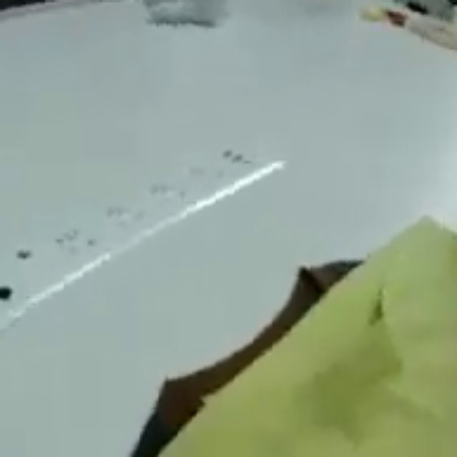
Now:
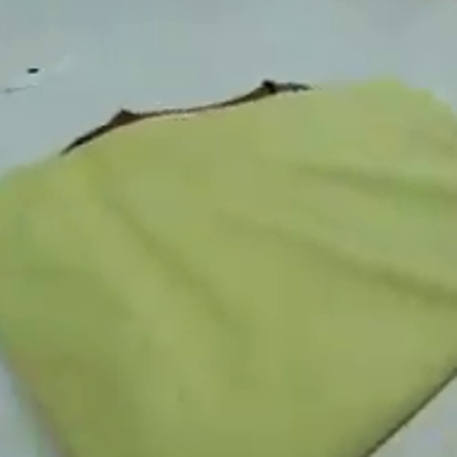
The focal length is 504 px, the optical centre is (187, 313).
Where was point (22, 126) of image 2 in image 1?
[31, 422]
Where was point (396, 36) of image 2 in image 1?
[377, 123]
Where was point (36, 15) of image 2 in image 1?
out of view
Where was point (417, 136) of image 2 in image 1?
out of view
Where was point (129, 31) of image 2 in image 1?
[100, 189]
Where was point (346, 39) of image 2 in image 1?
[337, 146]
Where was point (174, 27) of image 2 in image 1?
[151, 170]
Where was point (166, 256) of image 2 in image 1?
out of view
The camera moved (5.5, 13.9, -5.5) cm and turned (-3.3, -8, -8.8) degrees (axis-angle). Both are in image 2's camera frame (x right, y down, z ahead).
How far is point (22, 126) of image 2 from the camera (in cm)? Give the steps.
In image 1: (31, 422)
Lens distortion: too large to triangulate
Estimated depth ≈ 27.8 cm
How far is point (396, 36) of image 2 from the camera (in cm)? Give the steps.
In image 1: (377, 123)
Lens distortion: too large to triangulate
Estimated depth ≈ 50.9 cm
